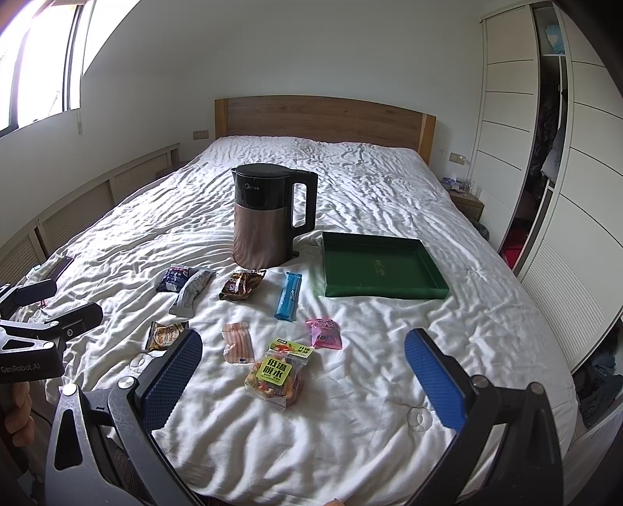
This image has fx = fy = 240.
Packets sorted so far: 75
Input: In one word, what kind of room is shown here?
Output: Bedroom
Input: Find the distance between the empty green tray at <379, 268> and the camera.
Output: Approx. 0.591 m
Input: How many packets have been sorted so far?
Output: 75 packets
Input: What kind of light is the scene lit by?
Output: Daylight from a window
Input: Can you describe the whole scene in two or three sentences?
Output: A bed with a rumpled white sheet and a wooden headboard holds a dark jug with a handle, an empty green tray and several small wrapped packets. Black gripper parts with blue pads reach in from the bottom of the view. A window is on the left, and a partly open wardrobe stands on the right.
